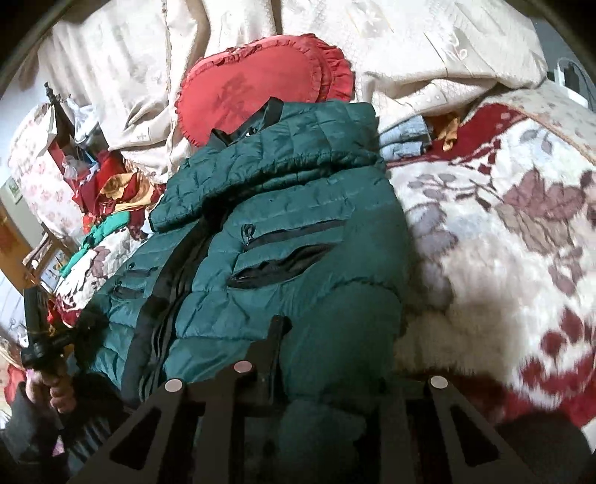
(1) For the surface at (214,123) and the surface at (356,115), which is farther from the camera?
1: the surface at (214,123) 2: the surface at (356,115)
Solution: 1: the surface at (214,123)
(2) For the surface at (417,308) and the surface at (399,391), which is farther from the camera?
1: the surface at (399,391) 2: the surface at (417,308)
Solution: 2: the surface at (417,308)
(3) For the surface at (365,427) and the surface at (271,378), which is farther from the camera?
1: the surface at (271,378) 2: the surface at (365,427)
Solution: 1: the surface at (271,378)
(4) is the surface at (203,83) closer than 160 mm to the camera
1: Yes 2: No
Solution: 2: No
